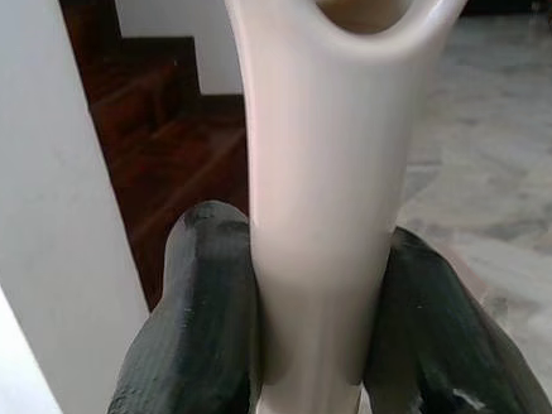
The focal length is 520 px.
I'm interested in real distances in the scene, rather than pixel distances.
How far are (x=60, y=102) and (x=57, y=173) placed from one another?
0.06 metres

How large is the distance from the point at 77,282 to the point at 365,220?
1.373 feet

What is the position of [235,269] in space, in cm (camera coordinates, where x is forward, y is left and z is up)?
(7.3, 0.6, -0.9)

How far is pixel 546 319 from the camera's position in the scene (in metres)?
1.12

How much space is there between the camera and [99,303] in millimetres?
466

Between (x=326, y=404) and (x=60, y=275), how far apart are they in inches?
14.91

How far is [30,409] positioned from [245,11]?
505 millimetres

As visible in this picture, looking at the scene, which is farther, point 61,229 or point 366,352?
point 61,229

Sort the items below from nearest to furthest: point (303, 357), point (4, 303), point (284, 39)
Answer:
point (284, 39) → point (303, 357) → point (4, 303)

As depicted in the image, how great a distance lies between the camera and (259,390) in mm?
76

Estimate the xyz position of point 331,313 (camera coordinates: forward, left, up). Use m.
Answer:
(0.075, -0.008, -0.016)

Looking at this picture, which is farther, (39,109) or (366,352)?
(39,109)

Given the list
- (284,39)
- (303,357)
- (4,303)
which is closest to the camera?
(284,39)

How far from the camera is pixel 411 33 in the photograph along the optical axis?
0.06 m

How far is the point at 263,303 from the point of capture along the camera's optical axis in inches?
2.91

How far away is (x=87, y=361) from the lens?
46.1 centimetres

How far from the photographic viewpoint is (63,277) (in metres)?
0.42

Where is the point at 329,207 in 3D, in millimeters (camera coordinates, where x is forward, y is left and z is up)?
(65, -7, 0)

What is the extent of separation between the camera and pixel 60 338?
42.7 centimetres

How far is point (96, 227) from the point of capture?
1.485ft

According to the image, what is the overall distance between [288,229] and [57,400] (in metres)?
0.45

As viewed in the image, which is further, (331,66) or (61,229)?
(61,229)

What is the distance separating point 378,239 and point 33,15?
375 mm
